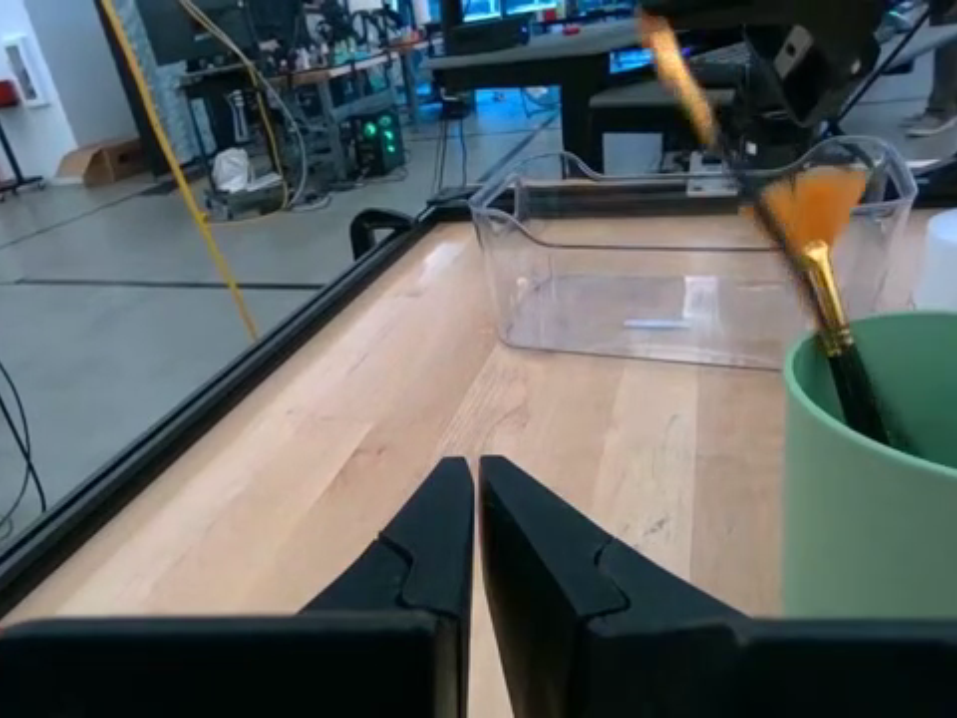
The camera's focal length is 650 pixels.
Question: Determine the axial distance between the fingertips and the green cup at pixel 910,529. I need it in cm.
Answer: 3 centimetres

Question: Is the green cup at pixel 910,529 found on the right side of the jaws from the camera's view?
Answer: Yes

